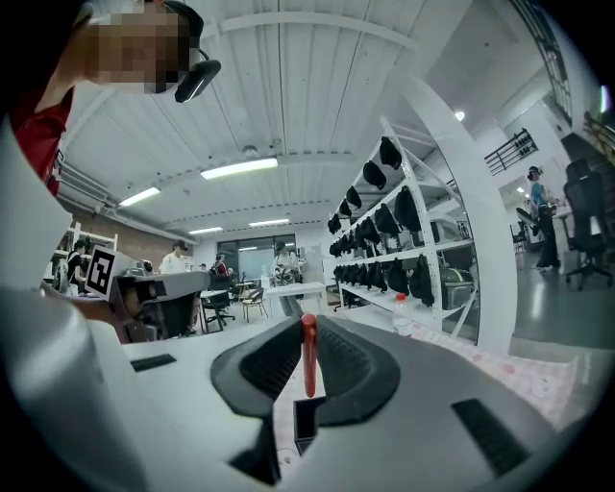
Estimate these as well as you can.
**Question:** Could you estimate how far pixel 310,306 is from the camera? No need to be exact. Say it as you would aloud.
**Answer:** eleven feet

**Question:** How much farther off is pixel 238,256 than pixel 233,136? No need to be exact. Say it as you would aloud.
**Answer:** nine feet

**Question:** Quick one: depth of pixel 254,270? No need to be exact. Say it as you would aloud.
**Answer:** fifteen feet

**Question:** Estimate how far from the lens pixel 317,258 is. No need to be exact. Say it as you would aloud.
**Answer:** seventeen feet

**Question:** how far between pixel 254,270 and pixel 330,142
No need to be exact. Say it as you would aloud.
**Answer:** fourteen feet

